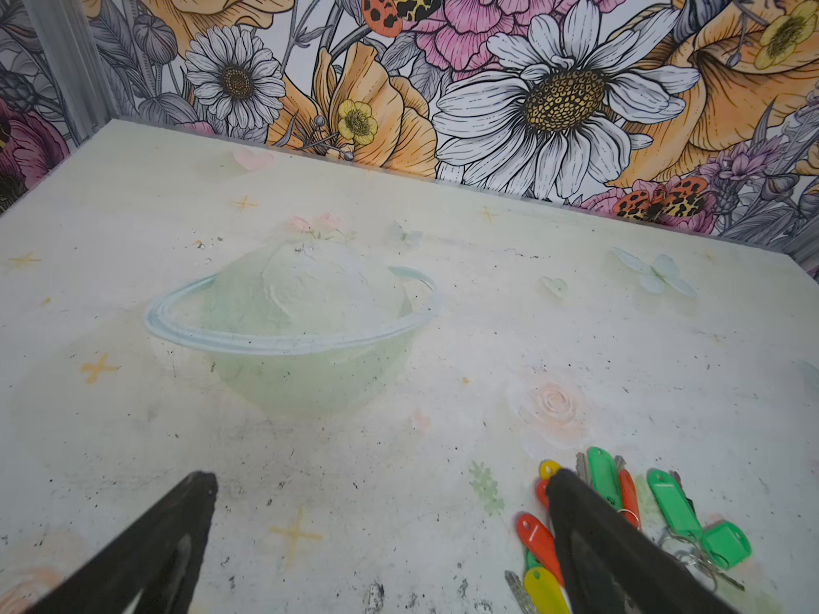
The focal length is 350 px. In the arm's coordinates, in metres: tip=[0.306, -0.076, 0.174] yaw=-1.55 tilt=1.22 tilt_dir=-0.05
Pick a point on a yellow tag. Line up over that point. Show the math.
Yellow tag: at (542, 587)
Going straight down, the gripper lands at: (326, 575)
Error right in the picture ≈ 0.141 m
Error up in the picture ≈ -0.005 m
Picture right, in the arm's axes = (cos(yaw), sin(yaw)) = (cos(-1.55), sin(-1.55)) = (0.021, -1.000)
Picture up, in the arm's axes = (-sin(yaw), cos(yaw)) = (1.000, 0.021)
Move = error right · picture right + error up · picture up = 0.141 · (0.021, -1.000) + (-0.005) · (1.000, 0.021) = (-0.002, -0.141) m
New position = tip + move = (0.306, -0.076) + (-0.002, -0.141) = (0.304, -0.217) m
Distance to move = √((-0.002)² + (-0.141)²) = 0.141 m
Already lined up (within 0.02 m)? 0.141 ≥ 0.02, so no
